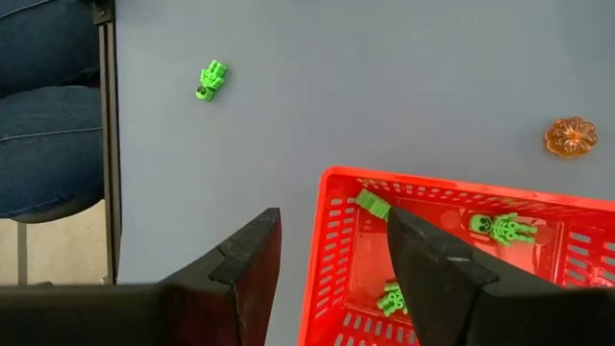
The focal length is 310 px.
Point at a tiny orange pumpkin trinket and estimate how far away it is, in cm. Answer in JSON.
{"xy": [571, 137], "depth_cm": 17.5}
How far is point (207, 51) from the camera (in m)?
0.27
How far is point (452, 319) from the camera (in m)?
0.07
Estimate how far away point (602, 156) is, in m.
0.17
